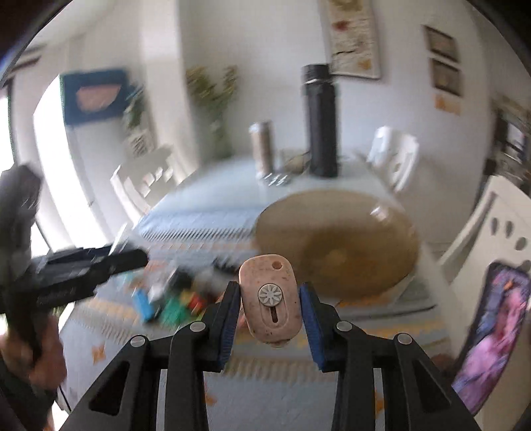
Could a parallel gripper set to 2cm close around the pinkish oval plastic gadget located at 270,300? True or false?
False
